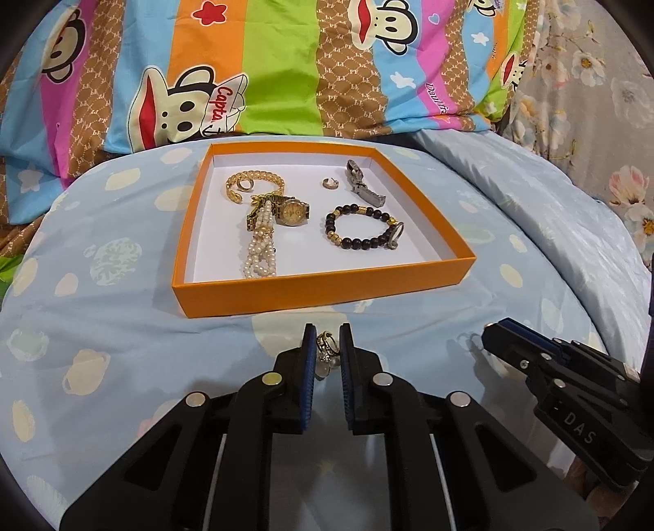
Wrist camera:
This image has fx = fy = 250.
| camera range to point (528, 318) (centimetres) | 17.6 |
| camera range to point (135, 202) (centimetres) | 19.6 |
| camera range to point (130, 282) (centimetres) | 13.9 |
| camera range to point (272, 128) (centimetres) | 37.9 |
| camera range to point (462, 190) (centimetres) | 34.1 |
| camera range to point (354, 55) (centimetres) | 39.6 |
